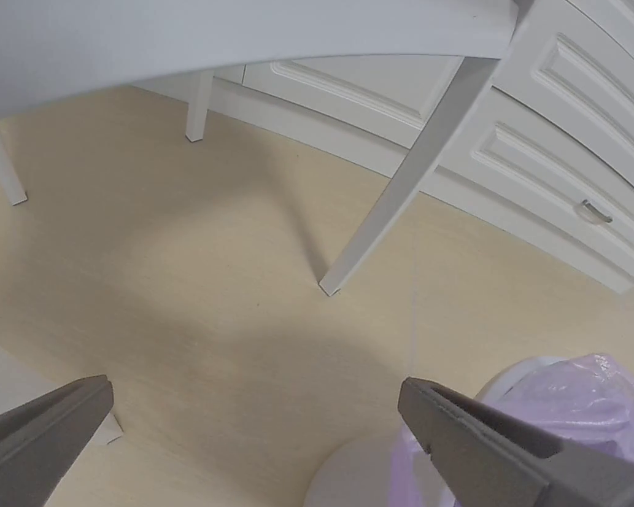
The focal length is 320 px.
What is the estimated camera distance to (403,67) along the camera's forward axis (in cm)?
47.9

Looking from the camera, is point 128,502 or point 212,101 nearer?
point 128,502

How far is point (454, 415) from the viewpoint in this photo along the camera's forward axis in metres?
0.072

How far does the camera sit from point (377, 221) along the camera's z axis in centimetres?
34.6

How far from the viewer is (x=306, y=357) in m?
0.393

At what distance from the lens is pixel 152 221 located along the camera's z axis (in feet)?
1.370

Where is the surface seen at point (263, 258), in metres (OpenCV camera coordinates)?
(-0.076, 0.007, 0.452)

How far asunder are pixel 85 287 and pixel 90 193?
6.52 inches

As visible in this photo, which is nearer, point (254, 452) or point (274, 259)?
point (254, 452)

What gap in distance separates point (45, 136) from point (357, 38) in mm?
624

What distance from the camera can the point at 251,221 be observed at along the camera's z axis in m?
0.481

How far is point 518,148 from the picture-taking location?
551 millimetres

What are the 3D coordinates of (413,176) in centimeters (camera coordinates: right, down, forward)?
(9.1, -6.9, 29.0)

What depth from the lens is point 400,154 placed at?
62.4cm

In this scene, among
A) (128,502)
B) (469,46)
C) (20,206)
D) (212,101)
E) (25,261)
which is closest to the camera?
(469,46)

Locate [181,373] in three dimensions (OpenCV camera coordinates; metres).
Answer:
(-0.147, 0.138, 0.326)

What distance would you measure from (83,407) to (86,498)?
0.964ft

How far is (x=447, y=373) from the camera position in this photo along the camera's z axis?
454mm

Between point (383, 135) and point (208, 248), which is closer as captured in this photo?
point (208, 248)

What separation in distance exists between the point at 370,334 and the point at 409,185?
0.753 ft

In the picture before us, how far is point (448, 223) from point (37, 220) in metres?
0.740

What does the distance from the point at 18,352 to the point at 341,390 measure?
0.389 meters

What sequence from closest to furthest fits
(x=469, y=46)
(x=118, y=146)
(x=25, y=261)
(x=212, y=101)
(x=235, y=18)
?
(x=235, y=18), (x=469, y=46), (x=25, y=261), (x=118, y=146), (x=212, y=101)
